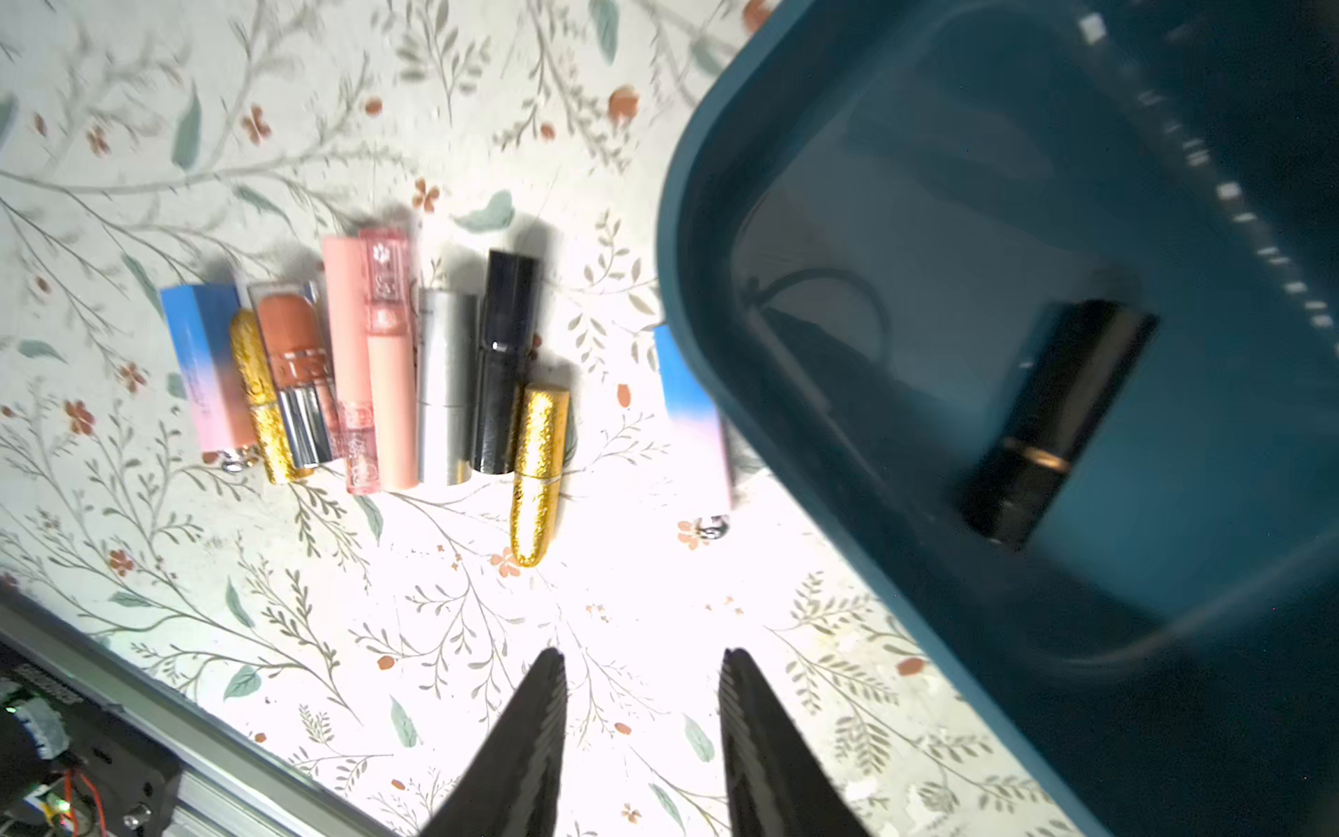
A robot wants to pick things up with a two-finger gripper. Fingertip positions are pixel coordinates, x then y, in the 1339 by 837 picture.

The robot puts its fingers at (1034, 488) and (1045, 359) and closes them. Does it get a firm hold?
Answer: No

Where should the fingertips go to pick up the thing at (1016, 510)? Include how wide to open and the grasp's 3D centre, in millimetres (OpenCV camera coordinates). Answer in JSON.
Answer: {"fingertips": [[979, 399], [1101, 451]], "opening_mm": 43, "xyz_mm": [135, 5, 162]}

